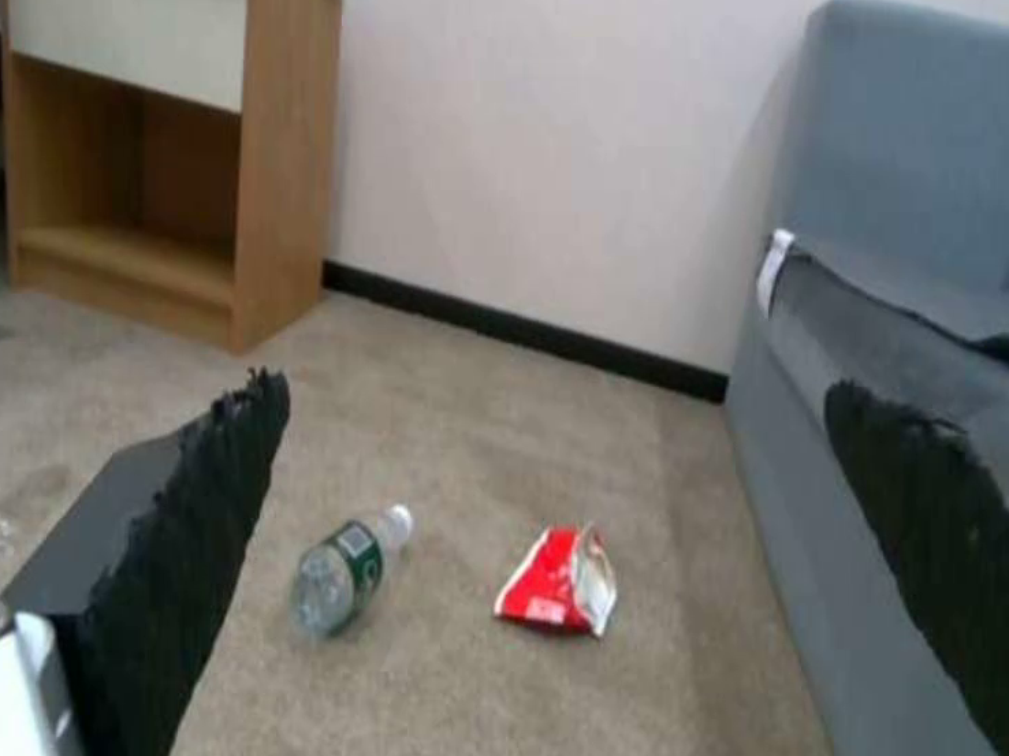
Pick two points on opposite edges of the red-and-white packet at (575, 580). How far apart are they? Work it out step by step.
Physical size ≈ 11.4 cm
Edge pixels: (516, 570), (616, 587)
Size in the image = √((616 - 516)² + (587 - 570)²) = 101 px
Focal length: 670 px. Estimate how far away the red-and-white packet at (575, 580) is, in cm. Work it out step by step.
Depth = focal length × physical size / size in the image = 670 × 11.4 / 101 = 75.6 cm
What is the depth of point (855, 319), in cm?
65.9
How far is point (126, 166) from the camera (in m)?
1.256
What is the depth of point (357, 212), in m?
1.358
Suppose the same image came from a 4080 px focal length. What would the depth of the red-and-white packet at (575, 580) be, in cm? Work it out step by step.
Depth = focal length × physical size / size in the image = 4080 × 11.4 / 101 = 460.5 cm
